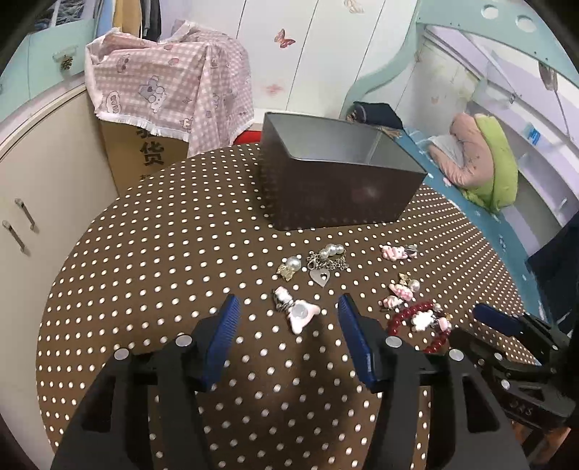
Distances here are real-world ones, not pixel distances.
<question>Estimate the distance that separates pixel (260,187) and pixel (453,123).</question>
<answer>About 166 centimetres</answer>
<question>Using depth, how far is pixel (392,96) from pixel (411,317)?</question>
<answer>About 168 centimetres</answer>
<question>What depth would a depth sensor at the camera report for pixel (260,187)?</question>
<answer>About 22 centimetres</answer>
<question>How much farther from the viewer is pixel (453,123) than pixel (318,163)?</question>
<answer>About 95 centimetres</answer>
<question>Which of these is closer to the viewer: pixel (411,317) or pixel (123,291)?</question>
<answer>Pixel (123,291)</answer>
